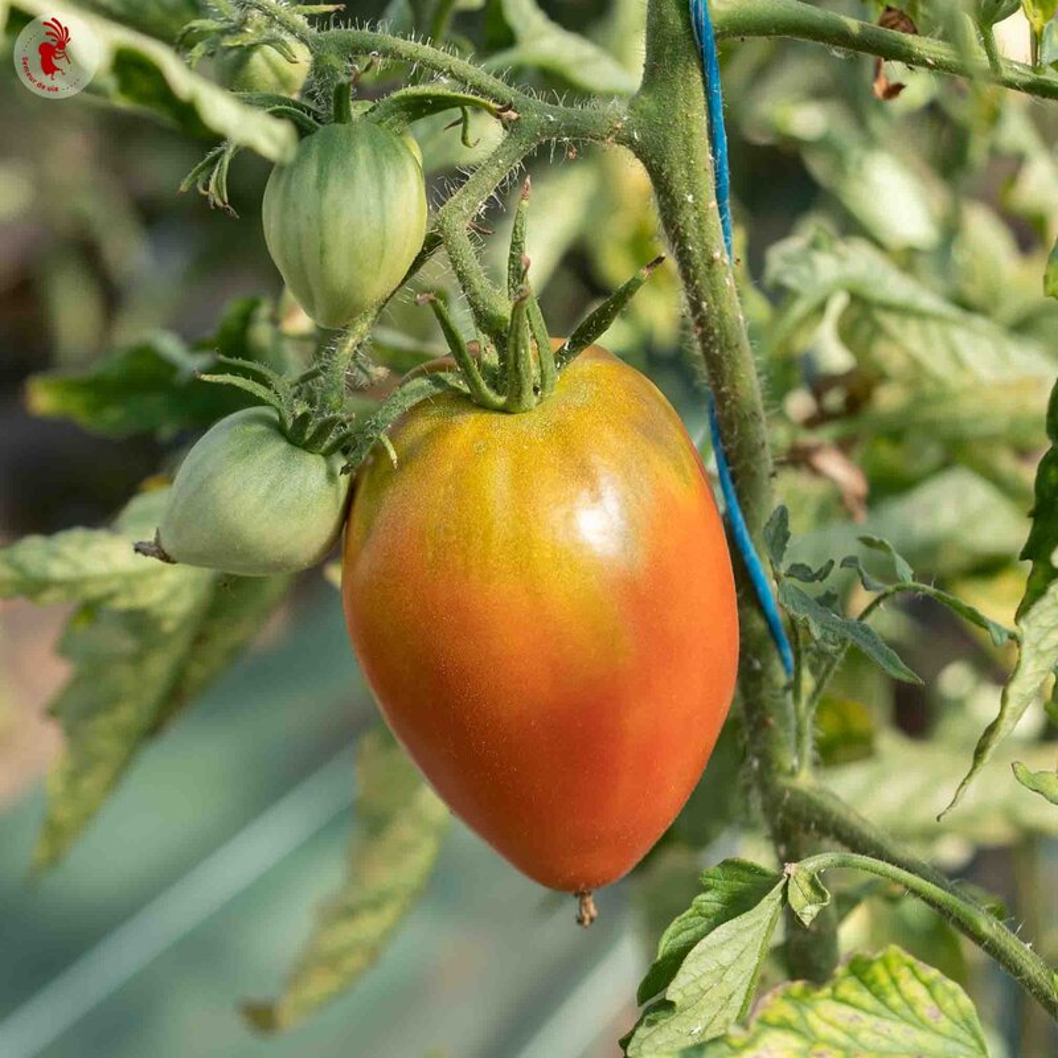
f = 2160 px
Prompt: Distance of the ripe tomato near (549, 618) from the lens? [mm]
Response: 371 mm

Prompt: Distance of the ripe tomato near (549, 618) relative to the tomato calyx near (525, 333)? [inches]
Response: 1.9 in

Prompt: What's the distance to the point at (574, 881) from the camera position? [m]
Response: 0.401 m

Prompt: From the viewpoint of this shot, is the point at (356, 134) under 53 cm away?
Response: yes

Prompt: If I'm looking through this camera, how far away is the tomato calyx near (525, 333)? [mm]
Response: 368 mm

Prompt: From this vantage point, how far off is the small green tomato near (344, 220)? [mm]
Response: 352 mm

